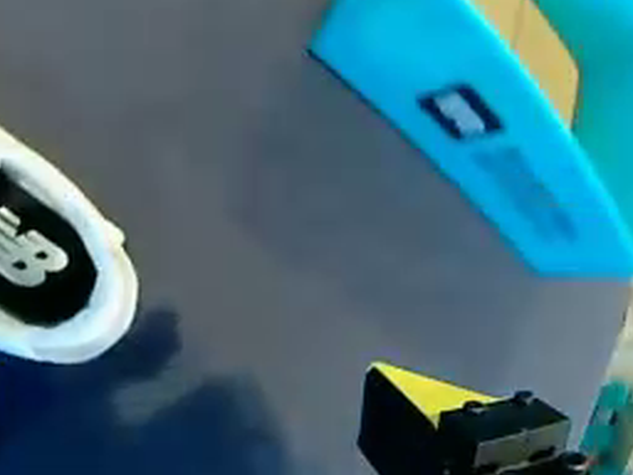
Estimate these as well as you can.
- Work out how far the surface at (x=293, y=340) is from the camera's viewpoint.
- 373 millimeters
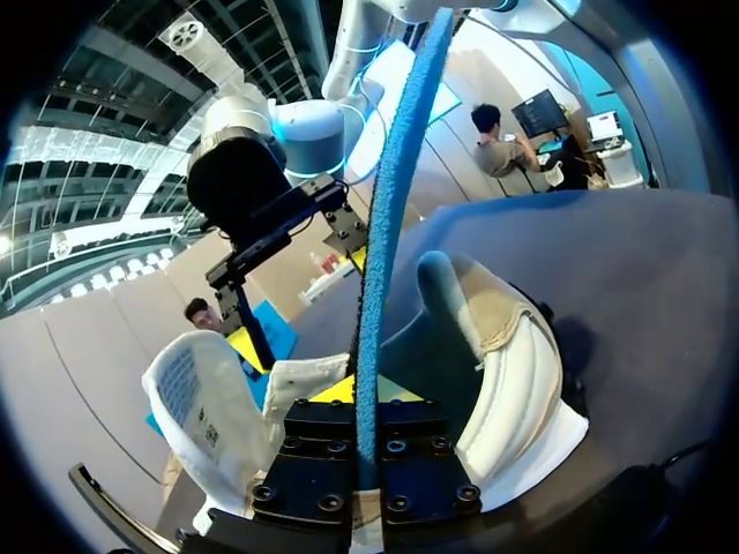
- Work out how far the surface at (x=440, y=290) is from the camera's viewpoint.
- 92 millimeters
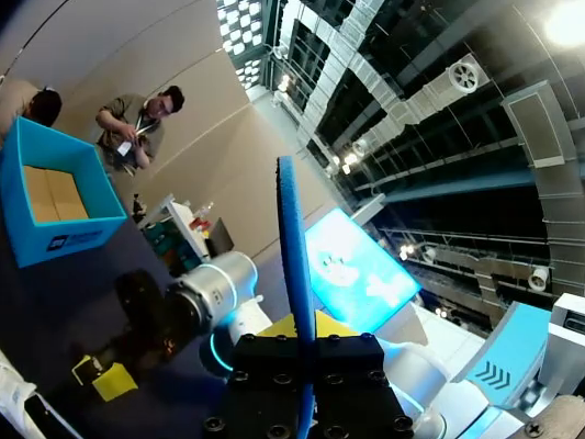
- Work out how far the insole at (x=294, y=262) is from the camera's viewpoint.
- 86 millimeters
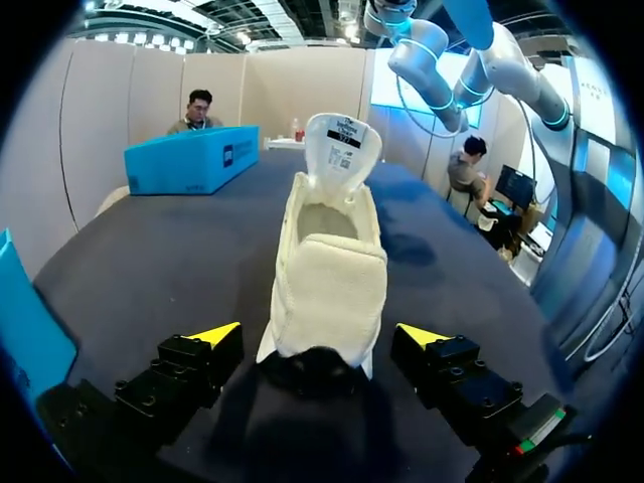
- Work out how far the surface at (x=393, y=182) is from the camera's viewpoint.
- 658 millimeters
